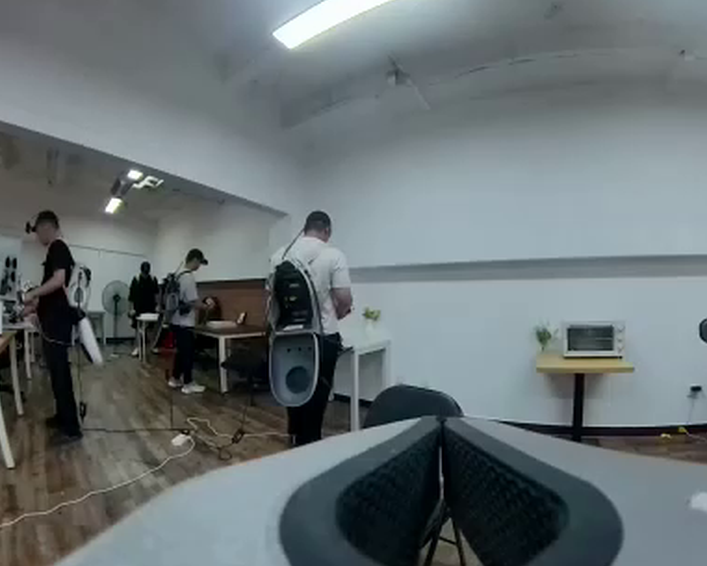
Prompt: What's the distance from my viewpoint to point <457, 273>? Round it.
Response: 2.4 meters

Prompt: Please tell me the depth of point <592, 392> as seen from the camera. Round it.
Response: 1.6 meters

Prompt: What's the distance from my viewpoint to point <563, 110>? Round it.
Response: 1.8 meters

